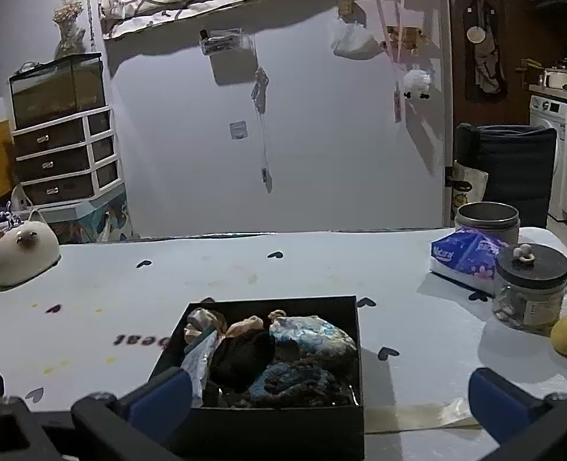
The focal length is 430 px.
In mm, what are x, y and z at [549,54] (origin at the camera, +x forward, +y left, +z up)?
(2840, -2143, 1529)

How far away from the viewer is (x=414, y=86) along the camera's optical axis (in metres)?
1.221

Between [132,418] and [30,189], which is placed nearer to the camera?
[132,418]

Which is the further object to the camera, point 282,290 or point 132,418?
point 282,290

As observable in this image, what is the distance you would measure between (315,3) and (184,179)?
76.7cm

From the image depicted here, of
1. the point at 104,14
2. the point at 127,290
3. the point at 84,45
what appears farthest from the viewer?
the point at 84,45

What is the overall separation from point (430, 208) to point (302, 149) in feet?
1.585

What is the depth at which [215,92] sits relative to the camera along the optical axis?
1.400 m

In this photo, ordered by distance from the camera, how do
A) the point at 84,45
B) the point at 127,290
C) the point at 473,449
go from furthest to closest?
the point at 84,45, the point at 127,290, the point at 473,449

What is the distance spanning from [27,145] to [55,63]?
305mm

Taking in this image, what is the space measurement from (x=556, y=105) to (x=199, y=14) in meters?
2.428

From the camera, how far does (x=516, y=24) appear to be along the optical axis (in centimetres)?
285.6

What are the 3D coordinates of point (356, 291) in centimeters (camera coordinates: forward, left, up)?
(62.3, -10.7, -9.0)

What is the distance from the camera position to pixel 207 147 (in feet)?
4.858

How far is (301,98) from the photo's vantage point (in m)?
1.356

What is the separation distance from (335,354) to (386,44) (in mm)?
1113

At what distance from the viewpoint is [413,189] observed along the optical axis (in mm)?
1398

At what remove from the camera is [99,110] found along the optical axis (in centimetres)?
138.3

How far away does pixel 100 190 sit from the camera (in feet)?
4.628

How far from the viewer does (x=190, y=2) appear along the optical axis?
1248 mm

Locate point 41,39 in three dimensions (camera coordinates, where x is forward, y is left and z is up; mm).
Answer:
(1391, 982, 772)

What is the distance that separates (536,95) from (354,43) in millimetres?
2326
